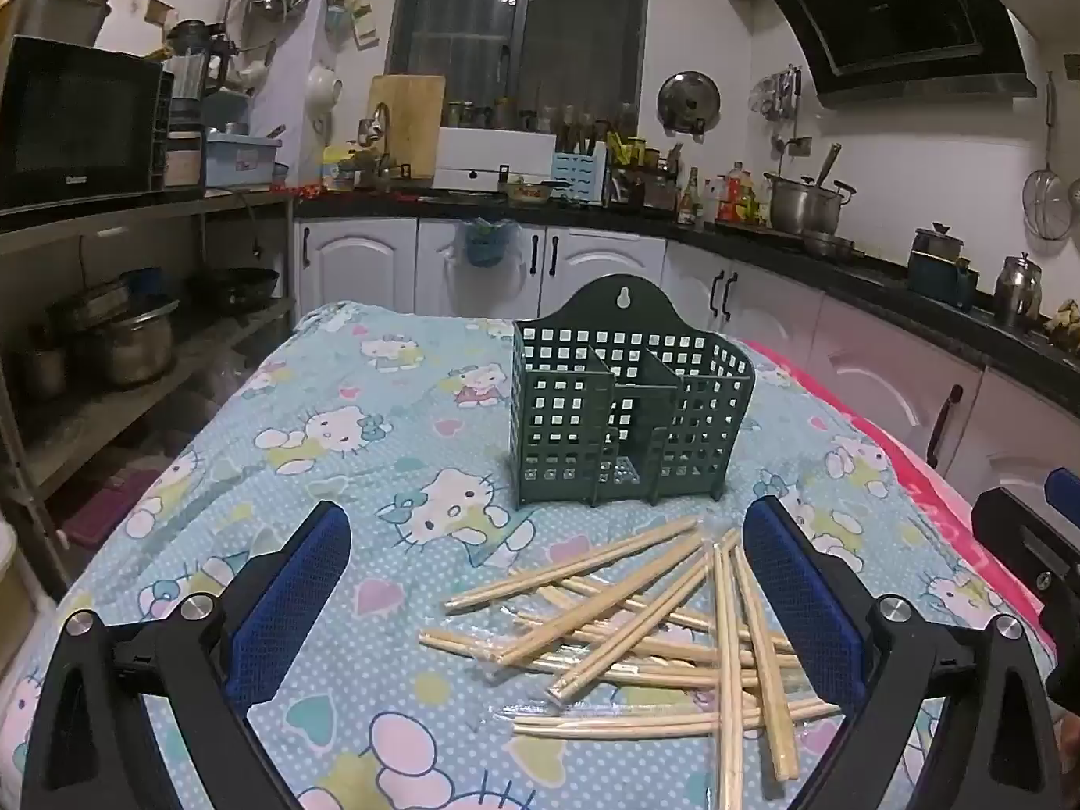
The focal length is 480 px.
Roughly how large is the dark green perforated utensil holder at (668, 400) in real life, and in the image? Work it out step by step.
True size ≈ 17.6 cm
Edges: (631, 276), (633, 497)
Size in pixels = √((633 − 631)² + (497 − 276)²) = 221 px
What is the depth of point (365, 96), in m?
1.718
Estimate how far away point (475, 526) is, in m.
0.318
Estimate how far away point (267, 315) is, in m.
1.263
